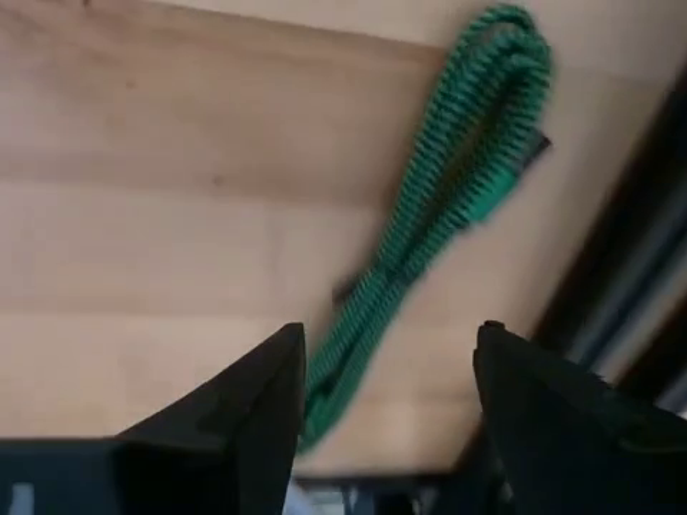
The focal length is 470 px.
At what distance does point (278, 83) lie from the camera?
108mm

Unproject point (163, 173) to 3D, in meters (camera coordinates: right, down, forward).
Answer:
(-0.046, -0.021, 0.120)

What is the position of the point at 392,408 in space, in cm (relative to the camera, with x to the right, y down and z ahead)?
(2.1, 6.4, 19.7)

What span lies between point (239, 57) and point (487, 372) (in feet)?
0.287

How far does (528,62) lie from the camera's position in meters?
0.107

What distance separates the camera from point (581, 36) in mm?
107

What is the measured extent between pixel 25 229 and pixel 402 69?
108 mm

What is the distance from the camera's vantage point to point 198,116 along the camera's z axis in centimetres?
11.1

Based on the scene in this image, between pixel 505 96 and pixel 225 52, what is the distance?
0.067 m

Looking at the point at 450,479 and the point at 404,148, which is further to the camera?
the point at 450,479

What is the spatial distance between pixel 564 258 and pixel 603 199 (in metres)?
0.023

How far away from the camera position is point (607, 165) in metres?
0.130

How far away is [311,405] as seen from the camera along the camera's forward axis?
7.06 inches

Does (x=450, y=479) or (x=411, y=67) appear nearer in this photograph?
(x=411, y=67)

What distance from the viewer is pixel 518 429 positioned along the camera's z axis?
8.5 cm

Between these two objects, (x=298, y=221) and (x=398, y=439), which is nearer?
(x=298, y=221)

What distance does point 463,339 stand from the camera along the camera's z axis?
0.567 ft
